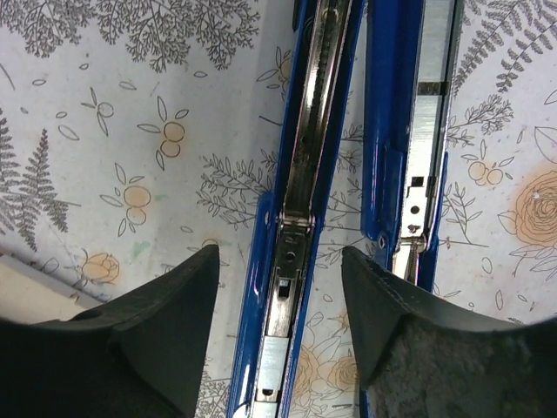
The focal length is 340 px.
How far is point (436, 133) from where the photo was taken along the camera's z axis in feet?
0.442

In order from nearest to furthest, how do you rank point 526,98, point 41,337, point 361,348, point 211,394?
point 41,337 < point 361,348 < point 526,98 < point 211,394

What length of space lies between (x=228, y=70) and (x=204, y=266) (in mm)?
88

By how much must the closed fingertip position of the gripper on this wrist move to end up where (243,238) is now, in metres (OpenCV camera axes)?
(-0.019, -0.006, 0.025)

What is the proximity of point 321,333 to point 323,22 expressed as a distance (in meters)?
0.154

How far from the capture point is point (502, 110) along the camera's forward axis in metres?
0.163

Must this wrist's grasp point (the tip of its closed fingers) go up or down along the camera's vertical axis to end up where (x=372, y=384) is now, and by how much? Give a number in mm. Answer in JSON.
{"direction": "down", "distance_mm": 31}

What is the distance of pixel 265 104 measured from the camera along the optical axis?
15.6 centimetres

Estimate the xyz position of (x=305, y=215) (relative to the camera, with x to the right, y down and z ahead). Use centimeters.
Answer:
(1.0, 0.1, 14.6)

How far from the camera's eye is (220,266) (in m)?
0.178

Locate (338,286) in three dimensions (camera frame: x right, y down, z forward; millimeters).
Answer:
(31, 40, 185)

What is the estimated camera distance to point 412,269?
0.155 m

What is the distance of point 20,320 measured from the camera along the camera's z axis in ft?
0.582

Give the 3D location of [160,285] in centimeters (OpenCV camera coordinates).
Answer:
(-3.5, 2.1, 9.8)

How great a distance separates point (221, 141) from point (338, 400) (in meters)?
0.167

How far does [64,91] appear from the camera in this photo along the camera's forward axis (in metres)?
0.150

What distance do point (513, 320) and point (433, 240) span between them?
97mm

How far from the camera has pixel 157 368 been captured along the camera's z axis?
0.253ft

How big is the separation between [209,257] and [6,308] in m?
0.129

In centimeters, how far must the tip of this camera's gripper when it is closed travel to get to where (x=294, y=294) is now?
2.0

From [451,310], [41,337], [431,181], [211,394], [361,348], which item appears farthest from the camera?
[211,394]

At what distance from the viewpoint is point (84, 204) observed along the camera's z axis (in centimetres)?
16.5

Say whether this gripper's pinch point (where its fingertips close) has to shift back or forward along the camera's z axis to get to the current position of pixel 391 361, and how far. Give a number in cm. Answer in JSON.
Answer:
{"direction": "back", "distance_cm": 6.7}

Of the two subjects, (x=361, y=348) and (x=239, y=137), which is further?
(x=239, y=137)

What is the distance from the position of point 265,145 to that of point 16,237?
0.431 ft

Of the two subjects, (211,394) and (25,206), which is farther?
(211,394)
